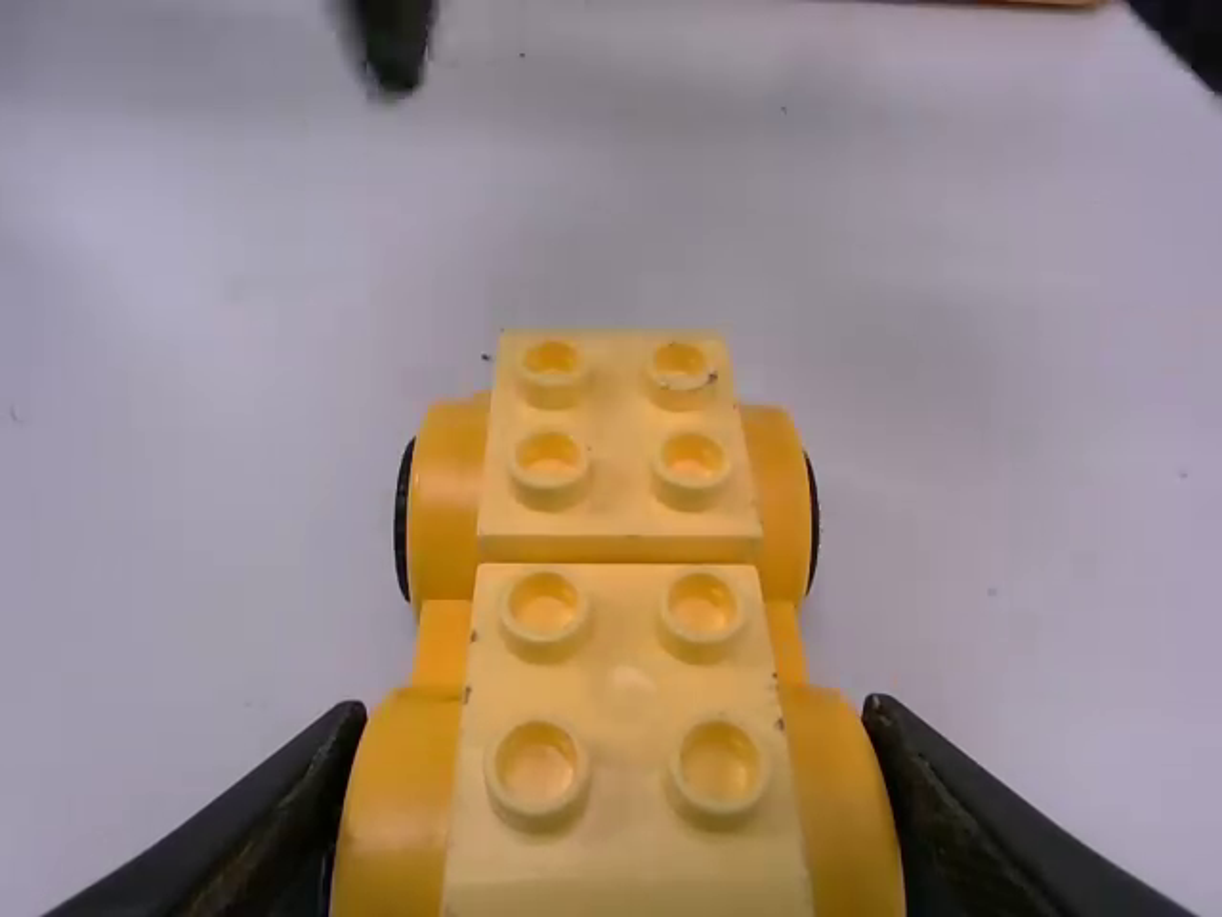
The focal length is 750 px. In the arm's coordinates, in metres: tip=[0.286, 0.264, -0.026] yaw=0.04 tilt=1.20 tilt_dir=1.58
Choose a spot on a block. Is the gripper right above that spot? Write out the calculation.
Block: at (625, 782)
Going straight down, the gripper lands at: (618, 742)
Offset right in the picture ≈ -0.001 m
Offset up in the picture ≈ -0.013 m
Picture right, in the arm's axes = (cos(yaw), sin(yaw)) = (cos(0.04), sin(0.04)) = (0.999, 0.040)
Picture up, in the arm's axes = (-sin(yaw), cos(yaw)) = (-0.040, 0.999)
Move = offset right × picture right + offset up × picture up = -0.001 × (0.999, 0.040) + (-0.013) × (-0.040, 0.999) = (0.000, -0.013) m
Target = tip + move = (0.286, 0.264) + (0.000, -0.013) = (0.286, 0.251) m
Length of the move = √(0.000² + (-0.013)²) = 0.013 m
Lined up (within 0.02 m)? 0.013 < 0.02, so yes
